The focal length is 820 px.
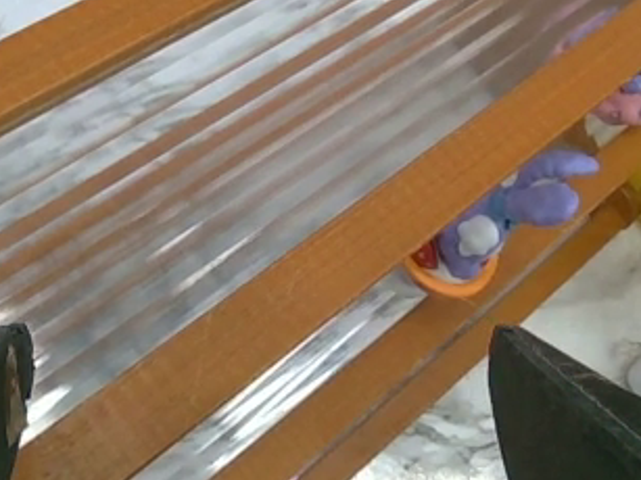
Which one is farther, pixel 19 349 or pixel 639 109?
pixel 639 109

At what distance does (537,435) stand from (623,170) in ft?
1.096

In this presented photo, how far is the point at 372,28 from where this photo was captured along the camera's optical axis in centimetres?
25.1

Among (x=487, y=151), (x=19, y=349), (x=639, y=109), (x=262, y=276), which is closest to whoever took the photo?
(x=19, y=349)

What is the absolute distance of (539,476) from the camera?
4.78 inches

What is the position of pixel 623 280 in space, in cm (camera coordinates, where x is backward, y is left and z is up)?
(-60.0, -22.0, -3.0)

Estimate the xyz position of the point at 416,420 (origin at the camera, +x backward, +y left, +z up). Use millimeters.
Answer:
(-515, -60, -113)

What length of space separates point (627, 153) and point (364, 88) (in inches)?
9.41

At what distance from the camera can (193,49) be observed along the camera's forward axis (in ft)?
0.737

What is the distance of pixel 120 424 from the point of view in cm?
17.7

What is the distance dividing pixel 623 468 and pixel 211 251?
13.4 centimetres

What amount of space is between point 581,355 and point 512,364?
460mm

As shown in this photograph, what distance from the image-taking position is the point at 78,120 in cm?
20.6

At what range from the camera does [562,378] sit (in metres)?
0.114

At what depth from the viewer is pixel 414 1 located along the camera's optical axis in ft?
0.851

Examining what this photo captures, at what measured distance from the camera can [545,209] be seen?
10.93 inches

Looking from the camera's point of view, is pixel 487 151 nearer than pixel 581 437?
No

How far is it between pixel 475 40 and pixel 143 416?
15.7 centimetres

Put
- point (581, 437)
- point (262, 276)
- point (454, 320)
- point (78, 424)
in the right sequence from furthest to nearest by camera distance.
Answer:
point (454, 320), point (262, 276), point (78, 424), point (581, 437)

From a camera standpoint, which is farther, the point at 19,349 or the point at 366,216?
the point at 366,216

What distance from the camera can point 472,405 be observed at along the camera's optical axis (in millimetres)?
531

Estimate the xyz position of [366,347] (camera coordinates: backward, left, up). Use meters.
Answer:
(-0.356, -0.020, -0.047)

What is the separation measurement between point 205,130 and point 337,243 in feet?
0.157
